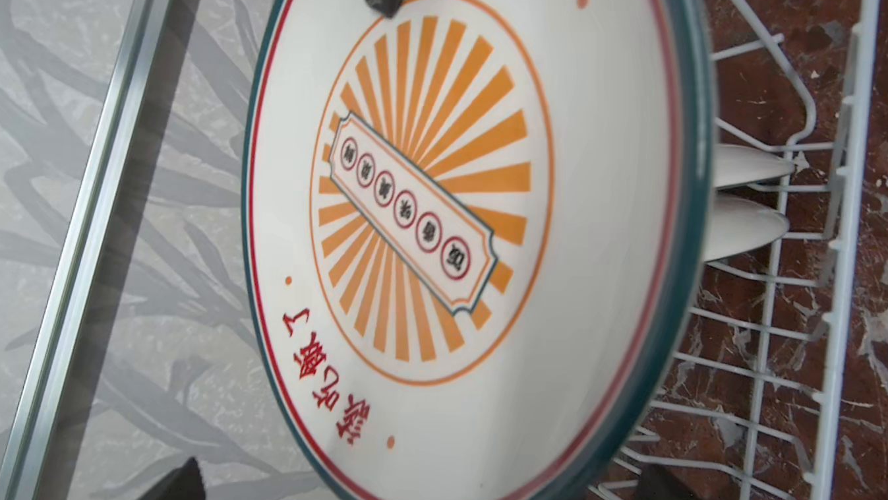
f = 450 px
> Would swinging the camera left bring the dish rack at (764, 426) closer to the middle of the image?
no
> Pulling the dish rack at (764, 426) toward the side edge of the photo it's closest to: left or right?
right
